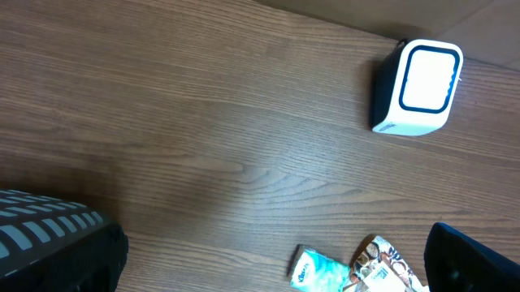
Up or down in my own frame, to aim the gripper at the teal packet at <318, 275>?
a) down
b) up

a

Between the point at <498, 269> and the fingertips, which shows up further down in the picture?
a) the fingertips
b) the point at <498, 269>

b

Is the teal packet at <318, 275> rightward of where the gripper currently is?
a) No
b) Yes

b

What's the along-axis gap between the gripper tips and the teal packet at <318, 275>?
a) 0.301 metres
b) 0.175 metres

b

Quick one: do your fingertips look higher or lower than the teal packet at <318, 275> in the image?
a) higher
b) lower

a

